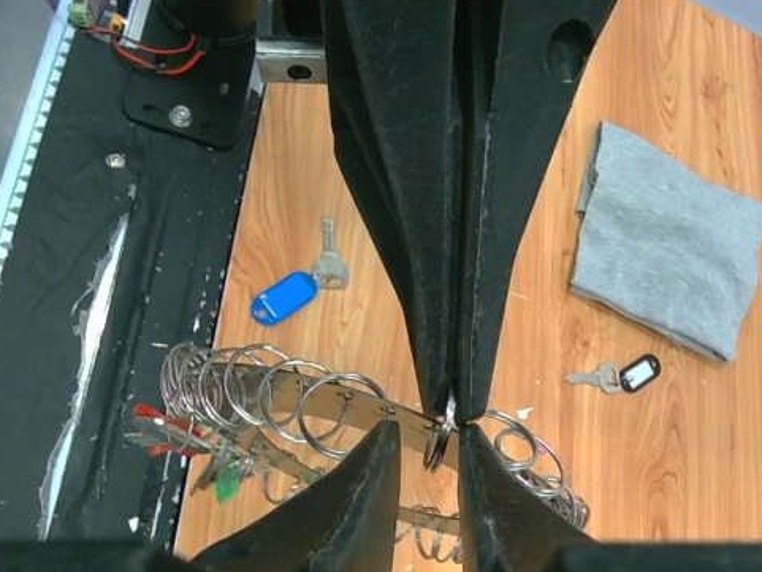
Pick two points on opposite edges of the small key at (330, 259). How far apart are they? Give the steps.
Actual size ≈ 5.1 cm
Edges: (330, 217), (330, 287)
Size in pixels = 287 − 217 = 70 px
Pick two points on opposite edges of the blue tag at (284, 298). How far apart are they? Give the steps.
Actual size ≈ 4.6 cm
Edges: (254, 318), (313, 280)
Size in pixels = √((313 − 254)² + (318 − 280)²) = 70 px
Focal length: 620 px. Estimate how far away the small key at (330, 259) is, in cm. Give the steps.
Distance from the camera = focal length × actual size / size in pixels = 620 × 5.1 / 70 = 45.2 cm
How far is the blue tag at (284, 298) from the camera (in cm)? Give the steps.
Distance from the camera = focal length × actual size / size in pixels = 620 × 4.6 / 70 = 40.7 cm
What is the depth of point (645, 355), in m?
0.526
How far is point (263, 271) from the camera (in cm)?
40.9
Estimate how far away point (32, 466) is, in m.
0.332
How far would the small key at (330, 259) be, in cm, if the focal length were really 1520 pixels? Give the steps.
Distance from the camera = focal length × actual size / size in pixels = 1520 × 5.1 / 70 = 110.7 cm
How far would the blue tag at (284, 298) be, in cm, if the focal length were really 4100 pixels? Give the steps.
Distance from the camera = focal length × actual size / size in pixels = 4100 × 4.6 / 70 = 269.4 cm
